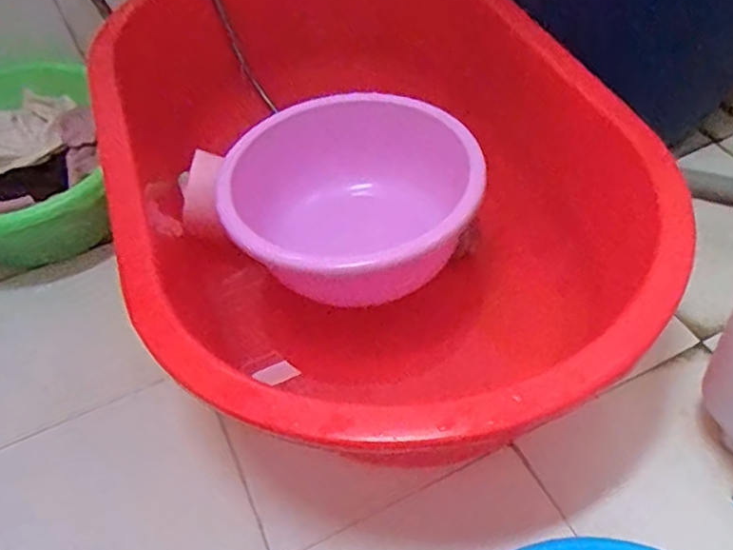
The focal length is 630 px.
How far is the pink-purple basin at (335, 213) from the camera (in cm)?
77.4
